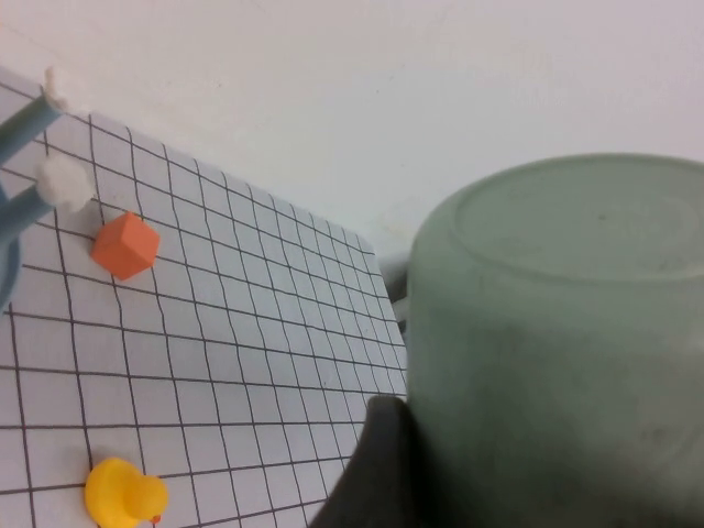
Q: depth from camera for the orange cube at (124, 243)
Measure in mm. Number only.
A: 429
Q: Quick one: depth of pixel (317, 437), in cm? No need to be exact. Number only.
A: 57
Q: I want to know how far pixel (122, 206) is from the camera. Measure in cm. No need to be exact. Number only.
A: 48
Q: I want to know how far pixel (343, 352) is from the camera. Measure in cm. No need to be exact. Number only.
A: 66
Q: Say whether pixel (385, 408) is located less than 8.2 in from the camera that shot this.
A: Yes.
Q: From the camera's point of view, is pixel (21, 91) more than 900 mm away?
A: No.
